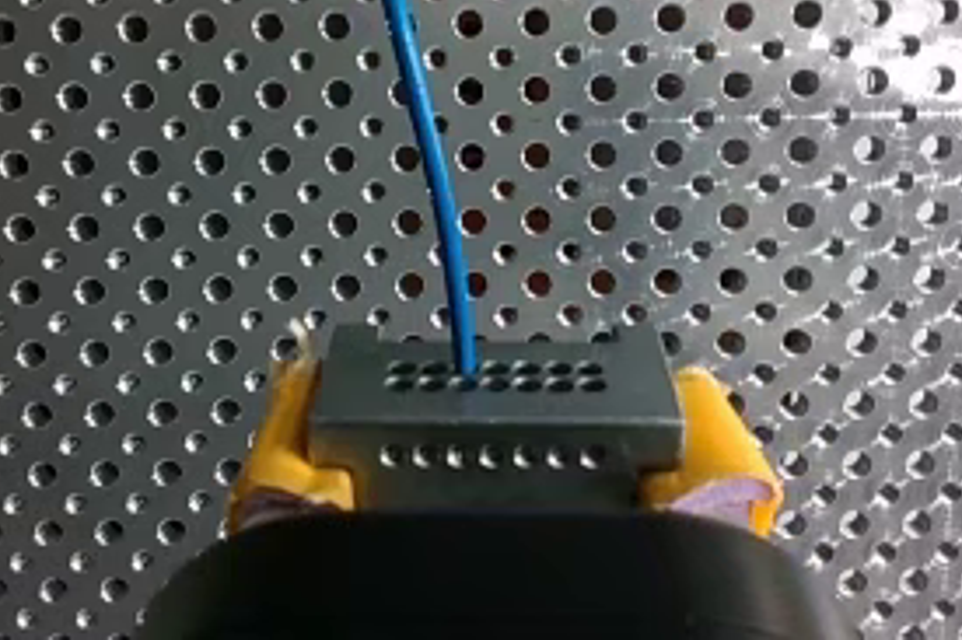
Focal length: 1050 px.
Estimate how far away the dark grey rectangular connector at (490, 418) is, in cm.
11.4
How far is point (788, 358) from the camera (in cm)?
33.1
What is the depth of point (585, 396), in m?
0.118
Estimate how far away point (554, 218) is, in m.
0.324
